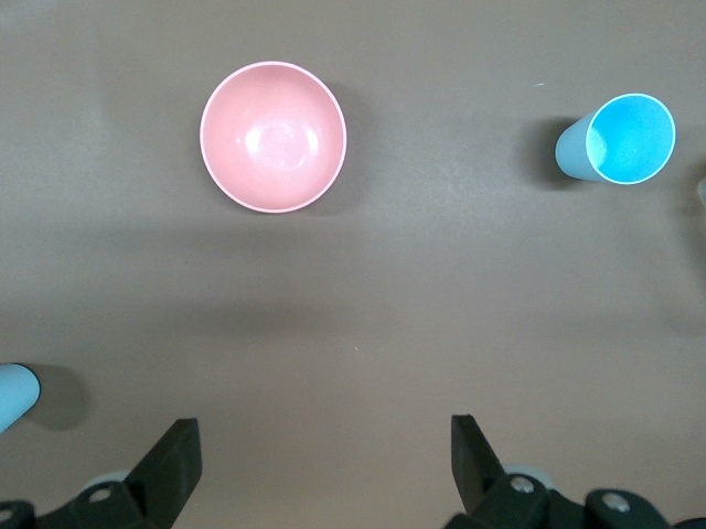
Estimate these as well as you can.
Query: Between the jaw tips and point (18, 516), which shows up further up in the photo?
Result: The jaw tips are further up in the photo.
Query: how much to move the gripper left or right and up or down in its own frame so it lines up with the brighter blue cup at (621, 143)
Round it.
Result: It's 28 cm to the right and 15 cm up.
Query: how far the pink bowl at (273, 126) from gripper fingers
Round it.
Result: 34 cm in a straight line.
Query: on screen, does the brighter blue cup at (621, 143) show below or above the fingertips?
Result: The brighter blue cup at (621, 143) appears above the fingertips in the shot.
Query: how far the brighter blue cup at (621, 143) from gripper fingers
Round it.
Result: 42 cm in a straight line.
